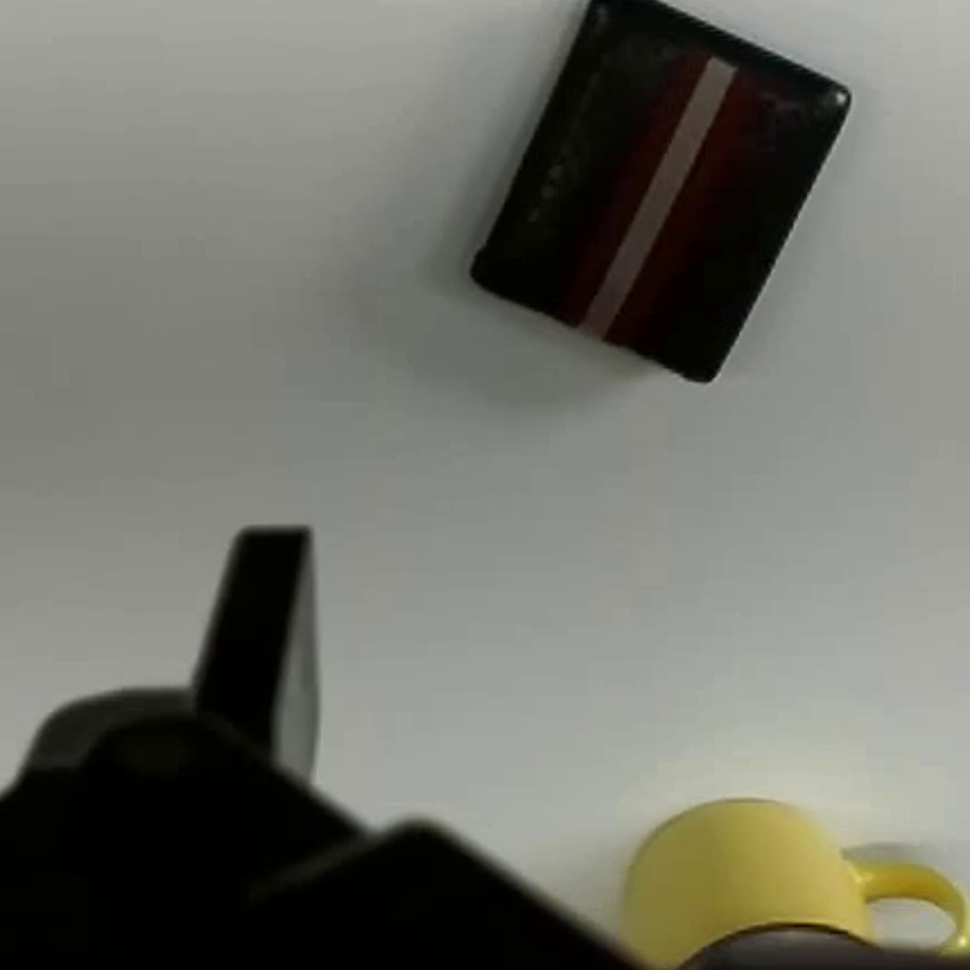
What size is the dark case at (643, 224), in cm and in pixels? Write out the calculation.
Actual size ≈ 10.4 cm
Edges: (595, 333), (729, 34)
Apparent size = √((729 − 595)² + (333 − 34)²) = 328 px
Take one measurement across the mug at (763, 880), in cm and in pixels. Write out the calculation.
Actual size ≈ 12.2 cm
Edges: (624, 890), (933, 870)
Apparent size = √((933 − 624)² + (890 − 870)²) = 310 px
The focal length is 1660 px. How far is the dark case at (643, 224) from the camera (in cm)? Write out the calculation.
Distance = focal length × actual size / apparent size = 1660 × 10.4 / 328 = 52.6 cm
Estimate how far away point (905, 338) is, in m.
0.571
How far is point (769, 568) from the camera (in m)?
0.598
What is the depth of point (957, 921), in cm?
64.2
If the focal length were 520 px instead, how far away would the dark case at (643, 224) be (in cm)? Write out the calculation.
Distance = focal length × actual size / apparent size = 520 × 10.4 / 328 = 16.5 cm
